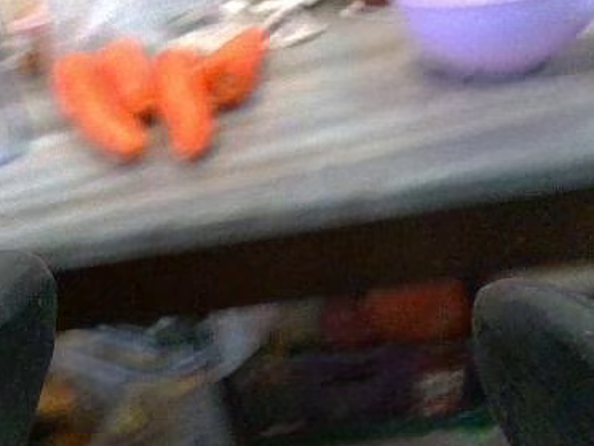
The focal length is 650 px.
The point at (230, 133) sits 465 millimetres from the camera.
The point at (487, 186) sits 358 millimetres from the camera.
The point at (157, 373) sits 859 millimetres from the camera.
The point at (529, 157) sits 373 millimetres from the camera.
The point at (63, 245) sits 359 millimetres from the camera.
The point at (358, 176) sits 380 millimetres from the camera.
